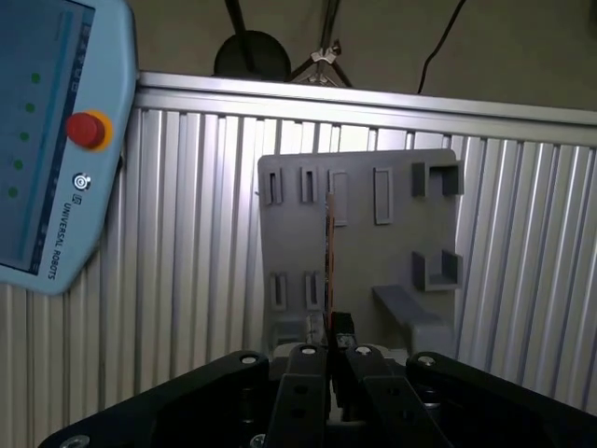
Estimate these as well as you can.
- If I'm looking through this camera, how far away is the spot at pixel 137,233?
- About 39.4 cm
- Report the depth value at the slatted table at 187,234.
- About 39.5 cm
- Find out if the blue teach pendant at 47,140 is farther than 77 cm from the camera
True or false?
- False
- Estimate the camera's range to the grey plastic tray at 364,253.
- About 39.3 cm
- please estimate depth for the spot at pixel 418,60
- About 111.5 cm
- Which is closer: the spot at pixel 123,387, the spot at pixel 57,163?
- The spot at pixel 57,163
